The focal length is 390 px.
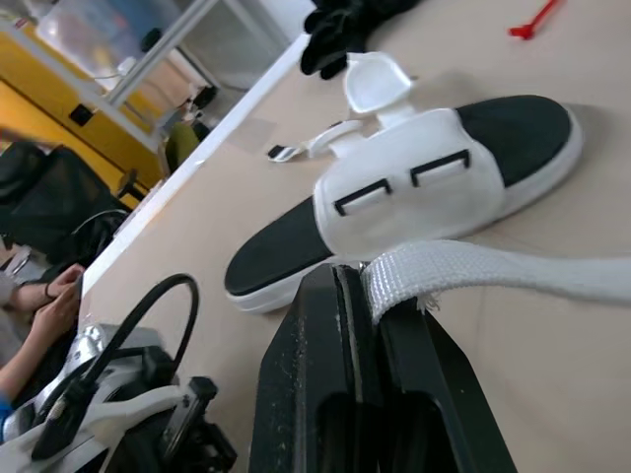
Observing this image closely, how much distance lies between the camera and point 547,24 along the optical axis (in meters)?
0.33

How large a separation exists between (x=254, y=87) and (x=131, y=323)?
71.1cm

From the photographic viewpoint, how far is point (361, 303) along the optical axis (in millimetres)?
70

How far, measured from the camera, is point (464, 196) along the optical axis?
224mm

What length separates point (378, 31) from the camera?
582 mm

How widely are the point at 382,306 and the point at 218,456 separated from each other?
0.659 feet

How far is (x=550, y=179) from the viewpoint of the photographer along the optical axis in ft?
0.74

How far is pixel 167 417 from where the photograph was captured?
20.8cm

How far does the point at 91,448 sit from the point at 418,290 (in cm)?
18.5

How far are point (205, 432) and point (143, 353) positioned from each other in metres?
0.06

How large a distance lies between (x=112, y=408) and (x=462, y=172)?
0.23 meters

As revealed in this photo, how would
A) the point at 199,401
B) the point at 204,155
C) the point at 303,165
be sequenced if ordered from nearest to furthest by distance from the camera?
the point at 199,401 → the point at 303,165 → the point at 204,155

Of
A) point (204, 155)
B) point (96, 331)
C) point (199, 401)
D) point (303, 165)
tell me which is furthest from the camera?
point (204, 155)

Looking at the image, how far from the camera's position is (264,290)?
291mm

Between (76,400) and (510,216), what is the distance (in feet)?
0.82

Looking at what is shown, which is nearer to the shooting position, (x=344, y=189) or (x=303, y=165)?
(x=344, y=189)

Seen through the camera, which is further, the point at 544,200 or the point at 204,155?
the point at 204,155

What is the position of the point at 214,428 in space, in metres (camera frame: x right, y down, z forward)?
(-0.061, 0.113, 0.229)

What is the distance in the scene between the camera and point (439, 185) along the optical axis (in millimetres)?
222

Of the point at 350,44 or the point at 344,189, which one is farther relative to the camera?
the point at 350,44

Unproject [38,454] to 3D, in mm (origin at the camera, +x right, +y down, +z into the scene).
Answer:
(-118, 92, 163)

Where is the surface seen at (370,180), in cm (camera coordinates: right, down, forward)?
(3.2, -3.5, 23.2)

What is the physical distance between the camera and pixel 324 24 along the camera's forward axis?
0.52 m
